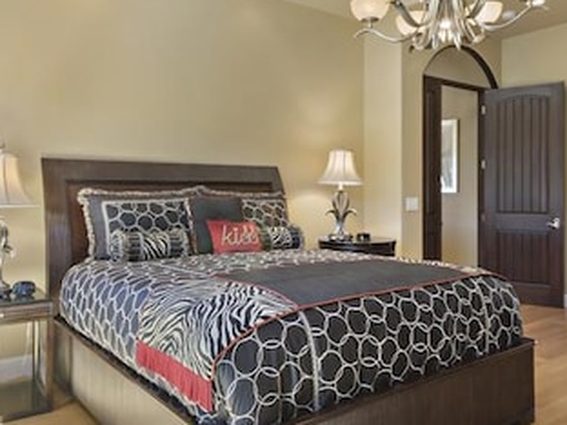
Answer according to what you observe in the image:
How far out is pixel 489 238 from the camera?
6203 millimetres

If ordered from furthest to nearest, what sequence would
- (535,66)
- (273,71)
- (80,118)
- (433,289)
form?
(535,66) → (273,71) → (80,118) → (433,289)

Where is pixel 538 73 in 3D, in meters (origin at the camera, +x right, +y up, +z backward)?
(2.85, 1.55, -5.90)

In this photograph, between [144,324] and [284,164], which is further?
[284,164]

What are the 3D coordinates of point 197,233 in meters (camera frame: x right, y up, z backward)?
(-0.60, -0.14, -3.78)

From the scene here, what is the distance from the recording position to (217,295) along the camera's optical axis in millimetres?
2101

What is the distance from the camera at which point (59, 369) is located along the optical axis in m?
3.46

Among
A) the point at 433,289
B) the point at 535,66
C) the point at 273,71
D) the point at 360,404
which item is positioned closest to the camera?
the point at 360,404

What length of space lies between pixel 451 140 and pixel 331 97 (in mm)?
2766

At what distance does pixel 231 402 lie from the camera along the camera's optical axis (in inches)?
70.4

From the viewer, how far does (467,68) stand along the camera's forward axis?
641cm

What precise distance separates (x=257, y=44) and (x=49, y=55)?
1759mm

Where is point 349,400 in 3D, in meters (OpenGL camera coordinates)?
(0.25, -0.71, -2.05)

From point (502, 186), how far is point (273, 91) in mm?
3003

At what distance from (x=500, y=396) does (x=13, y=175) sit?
2.91 m

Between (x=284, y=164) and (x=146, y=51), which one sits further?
(x=284, y=164)

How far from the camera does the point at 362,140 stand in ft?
18.2

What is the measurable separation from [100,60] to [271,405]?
3018 mm

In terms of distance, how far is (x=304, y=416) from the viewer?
6.31 ft

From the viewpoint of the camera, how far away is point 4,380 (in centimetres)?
355

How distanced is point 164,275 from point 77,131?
1644 millimetres

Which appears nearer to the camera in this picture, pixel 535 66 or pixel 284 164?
pixel 284 164

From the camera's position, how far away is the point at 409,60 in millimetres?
5274
